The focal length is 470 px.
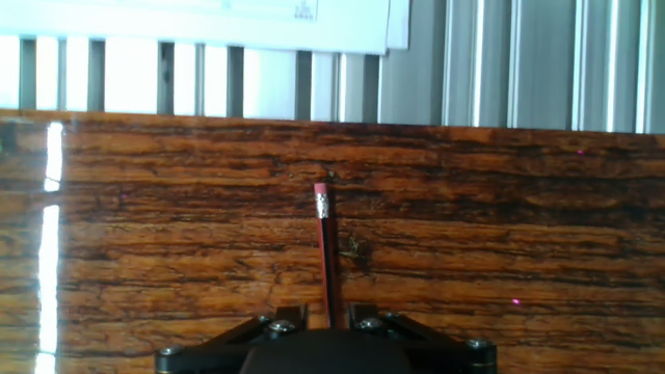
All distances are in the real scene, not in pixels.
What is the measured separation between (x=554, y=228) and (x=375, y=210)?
106mm

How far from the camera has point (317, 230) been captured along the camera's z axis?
0.901 feet

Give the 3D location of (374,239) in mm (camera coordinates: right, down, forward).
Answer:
(23, 34, 276)

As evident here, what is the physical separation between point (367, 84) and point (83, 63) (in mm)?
164

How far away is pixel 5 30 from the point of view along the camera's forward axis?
26.8 cm

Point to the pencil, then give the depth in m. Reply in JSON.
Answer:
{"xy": [324, 249], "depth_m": 0.274}

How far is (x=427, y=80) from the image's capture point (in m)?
0.276

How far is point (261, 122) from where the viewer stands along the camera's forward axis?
0.894 ft

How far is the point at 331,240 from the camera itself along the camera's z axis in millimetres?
275

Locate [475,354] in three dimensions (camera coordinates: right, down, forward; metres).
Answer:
(0.035, 0.043, 0.119)

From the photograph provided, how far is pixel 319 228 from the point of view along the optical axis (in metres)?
0.274

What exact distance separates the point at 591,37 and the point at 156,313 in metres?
0.302

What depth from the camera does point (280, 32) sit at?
0.272 metres

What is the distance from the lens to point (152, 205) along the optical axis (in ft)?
0.893

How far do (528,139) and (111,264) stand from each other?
25.3 centimetres
